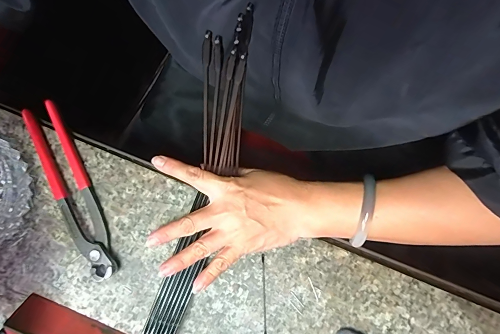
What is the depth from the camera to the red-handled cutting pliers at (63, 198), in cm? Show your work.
Edges: (44, 103), (114, 273)
Physical size across the view ≈ 19.2 cm
Size in pixels = √((114 - 44)² + (273 - 103)²) = 184 px
Focal length ≈ 320 px
Depth = focal length × physical size / size in pixels = 320 × 19.2 / 184 = 33.4 cm
